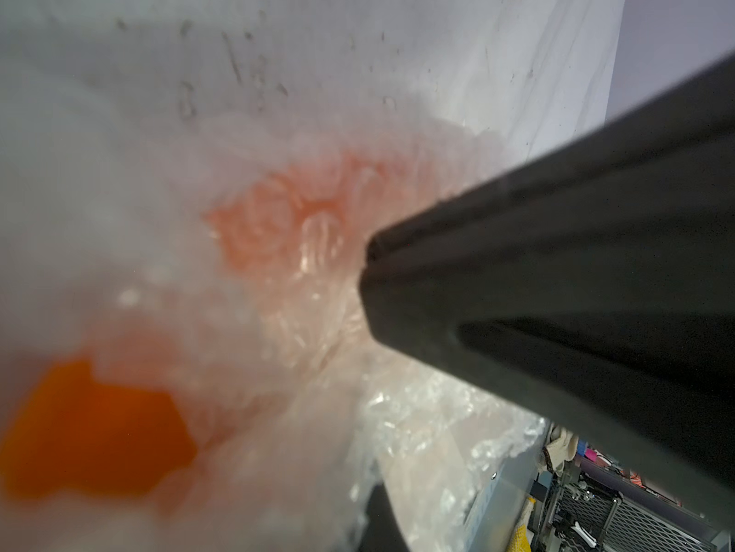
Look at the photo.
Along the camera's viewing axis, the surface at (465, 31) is 9.9 cm out.
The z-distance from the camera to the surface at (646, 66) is 39.8 cm.
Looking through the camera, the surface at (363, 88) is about 7.3 cm away.
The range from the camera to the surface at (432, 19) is 8.6 cm.
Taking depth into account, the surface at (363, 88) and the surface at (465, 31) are 5.1 cm apart.
